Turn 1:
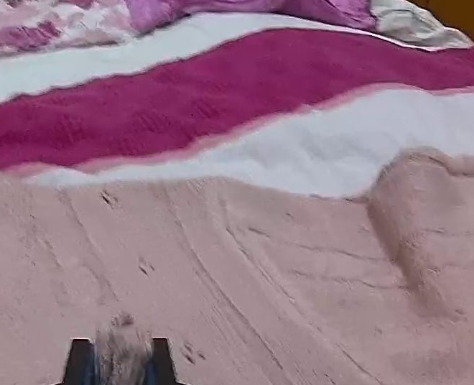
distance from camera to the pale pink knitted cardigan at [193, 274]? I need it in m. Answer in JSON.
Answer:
{"estimate_m": 0.205}
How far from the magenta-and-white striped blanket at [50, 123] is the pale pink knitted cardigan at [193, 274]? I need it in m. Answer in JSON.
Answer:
{"estimate_m": 0.193}
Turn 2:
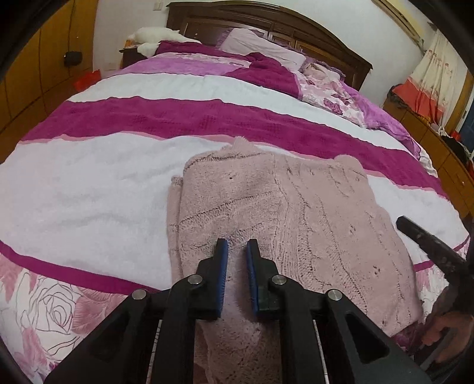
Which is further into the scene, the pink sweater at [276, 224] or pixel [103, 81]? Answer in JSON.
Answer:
{"estimate": "pixel [103, 81]"}
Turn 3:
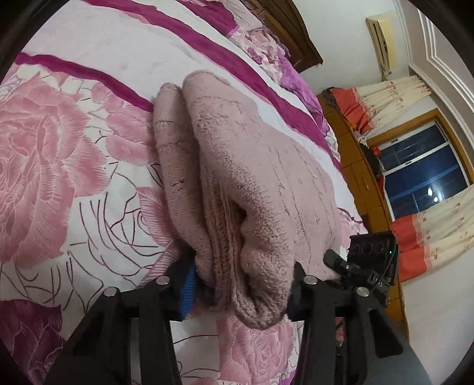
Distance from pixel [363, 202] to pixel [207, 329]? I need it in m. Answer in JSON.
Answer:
{"estimate_m": 1.851}
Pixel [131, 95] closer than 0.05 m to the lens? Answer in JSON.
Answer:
{"estimate": false}
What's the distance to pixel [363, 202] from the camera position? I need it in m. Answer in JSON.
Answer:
{"estimate_m": 1.462}
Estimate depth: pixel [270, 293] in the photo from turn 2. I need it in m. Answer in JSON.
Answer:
{"estimate_m": 0.075}
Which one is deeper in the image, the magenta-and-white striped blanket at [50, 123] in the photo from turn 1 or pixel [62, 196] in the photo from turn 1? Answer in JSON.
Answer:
{"estimate": "magenta-and-white striped blanket at [50, 123] in the photo from turn 1"}
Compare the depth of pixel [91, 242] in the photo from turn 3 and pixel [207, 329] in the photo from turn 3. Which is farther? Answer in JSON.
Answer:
{"estimate": "pixel [207, 329] in the photo from turn 3"}
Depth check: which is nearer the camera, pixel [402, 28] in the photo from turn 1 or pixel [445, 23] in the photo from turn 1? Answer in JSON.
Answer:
{"estimate": "pixel [402, 28] in the photo from turn 1"}
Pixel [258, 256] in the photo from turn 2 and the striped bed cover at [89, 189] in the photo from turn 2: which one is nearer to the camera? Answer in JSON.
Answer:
{"estimate": "pixel [258, 256] in the photo from turn 2"}
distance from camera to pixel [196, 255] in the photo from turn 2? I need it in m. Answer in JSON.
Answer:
{"estimate_m": 0.117}
